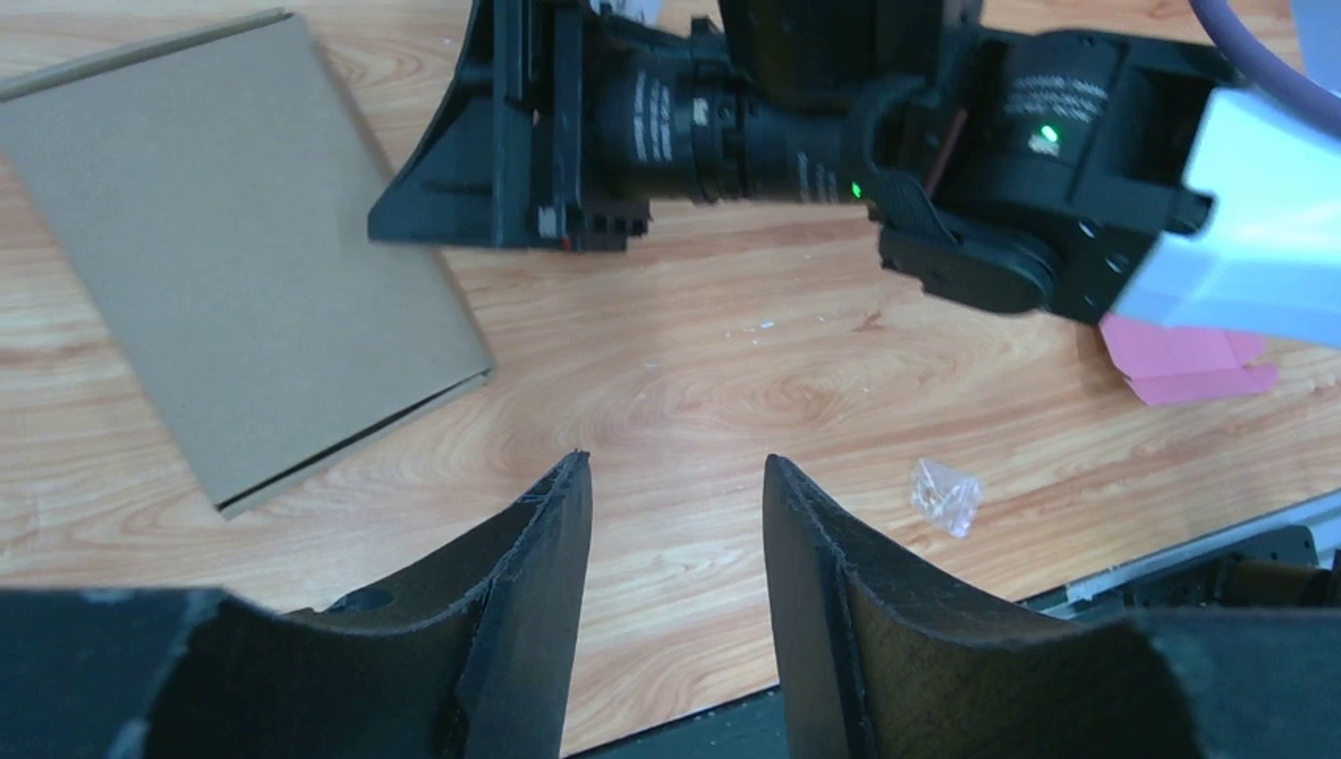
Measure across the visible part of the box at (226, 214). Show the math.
True span: about 20.8 cm
Endpoints: (132, 47), (356, 445)
Span in pixels = sqrt((356 - 132)^2 + (445 - 47)^2) = 457 px
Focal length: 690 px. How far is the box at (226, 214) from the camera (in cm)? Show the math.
Distance from the camera = focal length * true span / span in pixels = 690 * 20.8 / 457 = 31.4 cm
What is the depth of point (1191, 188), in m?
0.174
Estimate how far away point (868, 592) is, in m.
0.077
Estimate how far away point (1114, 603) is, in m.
0.486
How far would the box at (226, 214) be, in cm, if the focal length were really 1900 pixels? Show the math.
Distance from the camera = focal length * true span / span in pixels = 1900 * 20.8 / 457 = 86.5 cm
